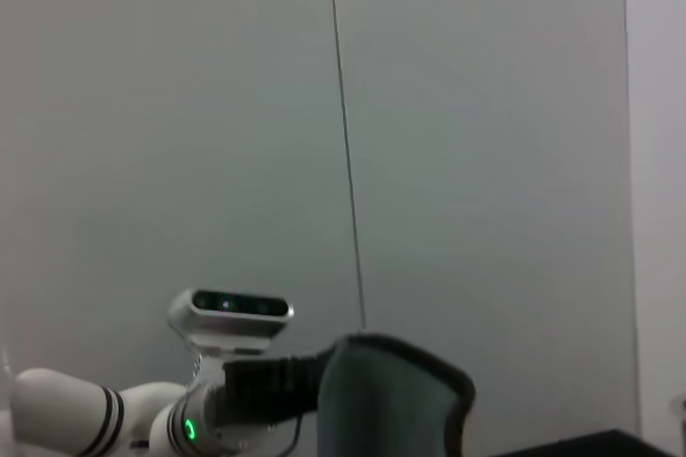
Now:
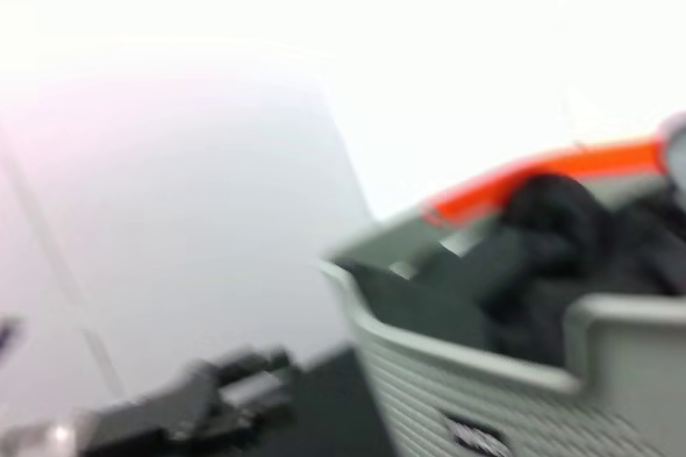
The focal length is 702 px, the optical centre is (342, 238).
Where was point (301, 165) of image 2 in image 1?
[585, 264]
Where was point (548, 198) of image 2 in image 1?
out of view
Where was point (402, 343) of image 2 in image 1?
out of view
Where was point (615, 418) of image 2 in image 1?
out of view
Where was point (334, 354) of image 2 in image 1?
[564, 446]
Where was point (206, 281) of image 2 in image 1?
[473, 348]
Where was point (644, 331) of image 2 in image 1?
out of view
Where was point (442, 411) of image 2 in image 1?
out of view
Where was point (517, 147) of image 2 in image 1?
out of view
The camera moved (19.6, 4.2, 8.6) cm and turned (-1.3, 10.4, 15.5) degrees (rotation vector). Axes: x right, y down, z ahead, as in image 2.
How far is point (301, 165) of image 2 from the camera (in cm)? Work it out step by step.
In image 1: (585, 264)
Lens distortion: small
Without the rotation = (585, 264) rotated by (1.3, -10.4, -15.5) degrees = (447, 201)
Disparity in x = 447 - 301 = 146 px
Pixels from centre = 447 - 342 = 105 px
Depth = (focal length × move right - pixels from centre × move ahead) / disparity = (702 × 19.6 - 105 × 8.6) / 146 = (13759.2 - 903) / 146 = 12856.2 / 146 = 88.1 cm
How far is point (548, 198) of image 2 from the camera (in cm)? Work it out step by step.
In image 1: out of view, so can't triangulate
Estimated depth ≈ 44.1 cm
